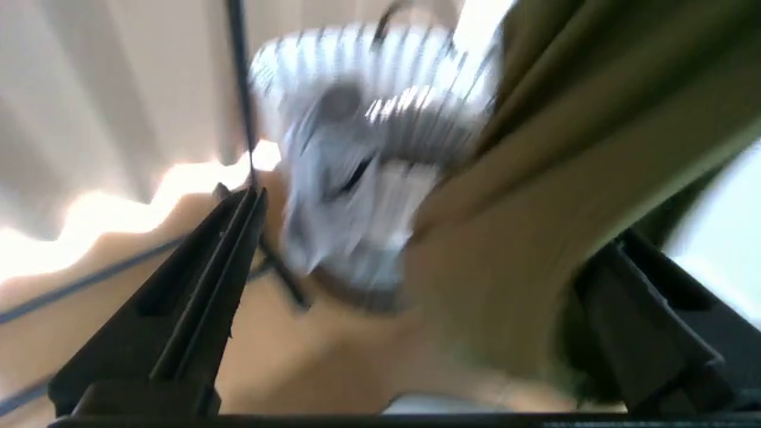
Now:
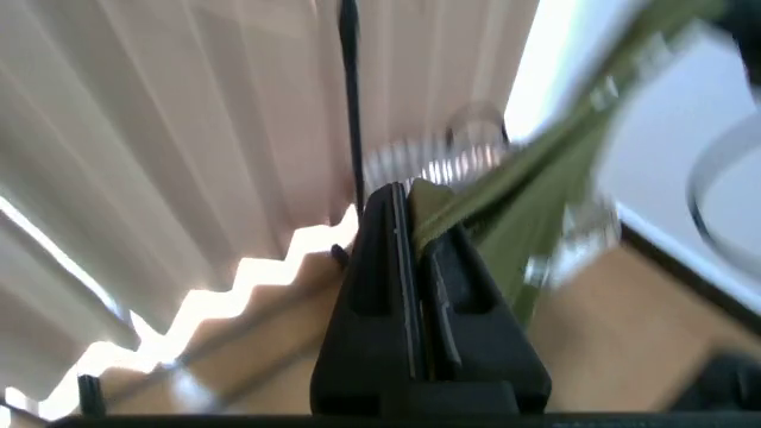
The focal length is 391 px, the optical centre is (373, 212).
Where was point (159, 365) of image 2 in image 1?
out of view
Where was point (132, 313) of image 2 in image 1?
out of view
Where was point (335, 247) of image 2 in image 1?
[220, 187]
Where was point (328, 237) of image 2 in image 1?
[214, 176]
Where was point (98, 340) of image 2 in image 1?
out of view
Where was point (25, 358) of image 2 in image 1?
out of view
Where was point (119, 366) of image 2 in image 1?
out of view
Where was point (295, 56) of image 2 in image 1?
out of view
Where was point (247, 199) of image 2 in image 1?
[70, 91]
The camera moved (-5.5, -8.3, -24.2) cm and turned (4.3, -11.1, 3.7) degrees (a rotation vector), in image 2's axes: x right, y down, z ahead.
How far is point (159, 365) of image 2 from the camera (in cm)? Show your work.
Match in image 1: out of view, so can't triangulate
Depth ≈ 102.4 cm
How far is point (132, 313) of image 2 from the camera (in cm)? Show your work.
Match in image 1: out of view, so can't triangulate
Depth ≈ 96.3 cm
